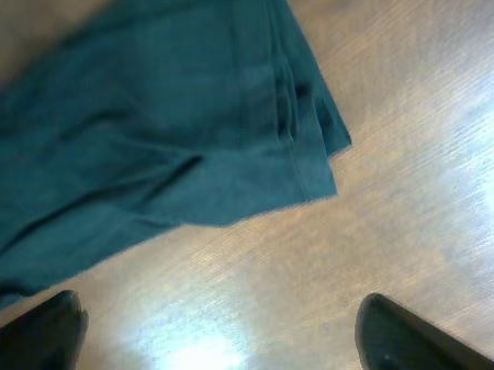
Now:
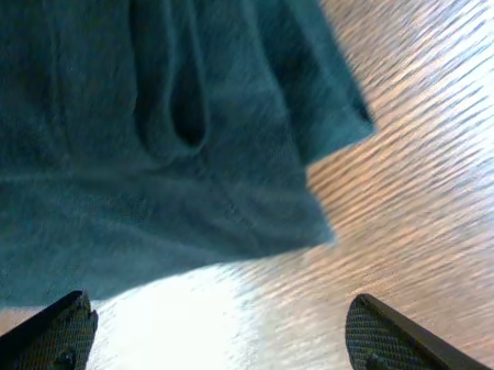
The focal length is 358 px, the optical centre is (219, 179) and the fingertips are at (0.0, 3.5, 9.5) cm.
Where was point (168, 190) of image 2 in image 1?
[270, 166]
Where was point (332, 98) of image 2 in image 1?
[337, 130]
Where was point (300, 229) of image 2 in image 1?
[326, 187]
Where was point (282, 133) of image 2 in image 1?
[319, 141]
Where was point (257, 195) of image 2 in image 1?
[312, 168]
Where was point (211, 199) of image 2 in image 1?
[290, 170]
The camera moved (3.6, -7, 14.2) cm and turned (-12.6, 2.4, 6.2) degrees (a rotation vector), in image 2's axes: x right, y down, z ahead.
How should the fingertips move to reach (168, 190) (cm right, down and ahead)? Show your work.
Match in image 1: (270, 166)
Lens distortion: small
Corrected for the turn = (270, 166) rotated by (12.6, -2.4, -6.2) degrees = (250, 81)
Shift in y = 81 - 190 = -109 px
Pixels from centre = 81 - 179 = -98 px
Depth = (focal length * move down - pixels from centre * move ahead) / shift = (358 * (-7) - (-98) * 14.2) / (-109) = (-2506 - (-1391.6)) / (-109) = -1114.4 / (-109) = 10.2 cm
Right of the camera = (x - centre x) * depth / focal length = (168 - 219) * 10.2 / 358 = -1.5 cm
Down from the camera = (y - centre y) * depth / focal length = (190 - 179) * 10.2 / 358 = 0.3 cm
Offset = (right, down, depth) - fingertips = (-1.5, 0.3, 10.2) - (0.0, 3.5, 9.5) = (-1.5, -3.2, 0.7) cm
Is that point where the fingertips would close? no
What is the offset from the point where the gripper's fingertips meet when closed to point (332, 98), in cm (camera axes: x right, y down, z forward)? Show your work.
Match in image 1: (337, 130)
Lens distortion: small
Corrected for the turn = (337, 130) rotated by (12.6, -2.4, -6.2) degrees = (317, 35)
Shift in y = 35 - 98 = -63 px
Pixels from centre = 35 - 179 = -144 px
Depth = (focal length * move down - pixels from centre * move ahead) / shift = (358 * (-7) - (-144) * 14.2) / (-63) = (-2506 - (-2044.8)) / (-63) = -461.2 / (-63) = 7.3 cm
Right of the camera = (x - centre x) * depth / focal length = (332 - 219) * 7.3 / 358 = 2.3 cm
Down from the camera = (y - centre y) * depth / focal length = (98 - 179) * 7.3 / 358 = -1.7 cm
Offset = (right, down, depth) - fingertips = (2.3, -1.7, 7.3) - (0.0, 3.5, 9.5) = (2.3, -5.2, -2.2) cm
Is that point where the fingertips would close? no
